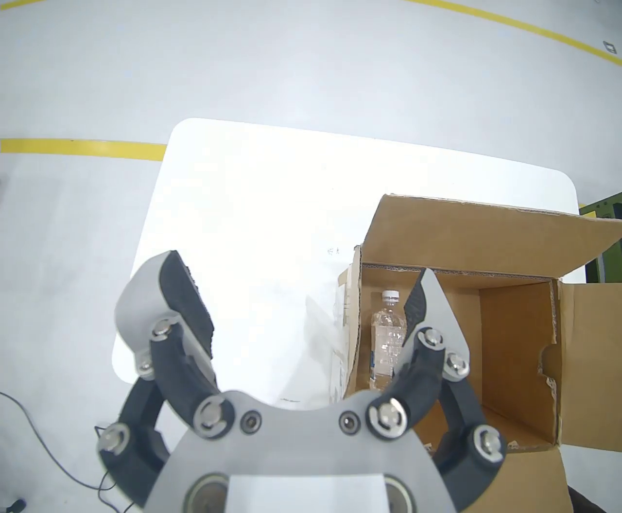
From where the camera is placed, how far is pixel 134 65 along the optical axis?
130.6 centimetres

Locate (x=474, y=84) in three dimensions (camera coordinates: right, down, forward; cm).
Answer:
(104.4, -107.1, 132.7)

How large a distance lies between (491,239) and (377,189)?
0.951ft

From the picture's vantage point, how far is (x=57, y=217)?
43.90 inches

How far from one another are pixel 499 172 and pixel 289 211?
499 millimetres

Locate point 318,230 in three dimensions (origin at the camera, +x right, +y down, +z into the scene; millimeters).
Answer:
(32, -59, 493)

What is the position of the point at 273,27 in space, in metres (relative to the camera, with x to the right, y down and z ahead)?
(-0.187, -1.452, 1.372)

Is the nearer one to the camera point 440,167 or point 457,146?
point 440,167

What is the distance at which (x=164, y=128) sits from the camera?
1231mm

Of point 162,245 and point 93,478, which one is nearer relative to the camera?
point 162,245

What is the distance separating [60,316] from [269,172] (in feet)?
4.168

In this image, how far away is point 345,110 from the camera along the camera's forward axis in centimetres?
126.5

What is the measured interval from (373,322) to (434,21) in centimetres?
213.2

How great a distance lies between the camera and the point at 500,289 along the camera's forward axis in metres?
0.418

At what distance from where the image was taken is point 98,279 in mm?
1064

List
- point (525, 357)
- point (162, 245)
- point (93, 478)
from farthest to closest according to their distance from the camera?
point (93, 478), point (162, 245), point (525, 357)

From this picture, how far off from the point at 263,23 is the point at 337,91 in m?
0.708

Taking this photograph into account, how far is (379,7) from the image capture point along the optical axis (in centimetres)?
143.4

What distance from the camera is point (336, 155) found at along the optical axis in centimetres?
52.5

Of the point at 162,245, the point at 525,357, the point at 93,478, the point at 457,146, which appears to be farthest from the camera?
the point at 457,146

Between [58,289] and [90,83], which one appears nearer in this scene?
[58,289]

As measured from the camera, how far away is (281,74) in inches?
51.30

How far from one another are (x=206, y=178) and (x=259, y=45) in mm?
1390
